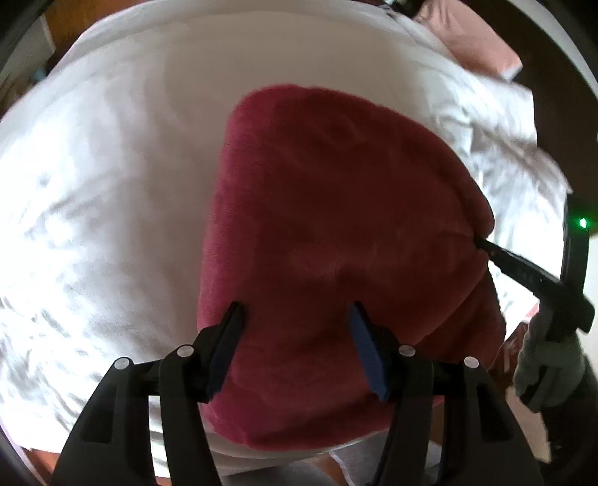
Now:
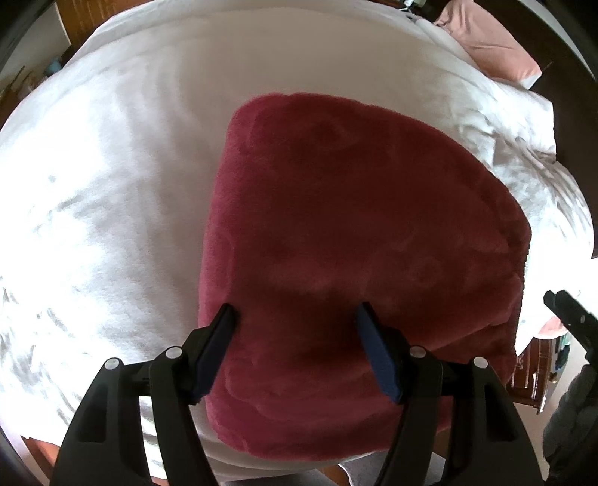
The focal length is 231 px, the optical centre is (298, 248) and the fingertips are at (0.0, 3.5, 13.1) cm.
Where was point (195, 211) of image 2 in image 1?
[184, 206]
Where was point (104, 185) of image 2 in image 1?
[95, 186]
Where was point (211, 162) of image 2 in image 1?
[198, 159]
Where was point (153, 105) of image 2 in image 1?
[142, 108]
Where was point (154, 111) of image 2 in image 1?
[142, 114]
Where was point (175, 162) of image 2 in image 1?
[164, 160]
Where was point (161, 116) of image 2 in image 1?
[149, 118]
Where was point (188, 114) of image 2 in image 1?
[174, 116]
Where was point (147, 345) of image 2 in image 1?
[140, 337]
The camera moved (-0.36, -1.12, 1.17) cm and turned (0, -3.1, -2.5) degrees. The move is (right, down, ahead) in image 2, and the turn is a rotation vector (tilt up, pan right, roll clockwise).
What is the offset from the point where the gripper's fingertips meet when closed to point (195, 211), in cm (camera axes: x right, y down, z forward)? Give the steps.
Same point in image 1: (184, 206)
Lens distortion: too large to triangulate
Depth by eye ≈ 18.6 cm
Right of the camera ≈ -9.0 cm
Down from the camera ≈ -3.2 cm
From the fingertips = (right, down, depth) − fingertips = (-9.0, -3.2, 18.6) − (0.0, 3.5, 13.1) = (-9.0, -6.7, 5.5) cm
Between the fingers? no
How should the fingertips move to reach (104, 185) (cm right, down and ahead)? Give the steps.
Same point in image 1: (95, 186)
Lens distortion: too large to triangulate
Depth by eye ≈ 17.1 cm
Right of the camera ≈ -20.2 cm
Down from the camera ≈ -6.5 cm
From the fingertips = (right, down, depth) − fingertips = (-20.2, -6.5, 17.1) − (0.0, 3.5, 13.1) = (-20.2, -10.0, 4.0) cm
Between the fingers? no
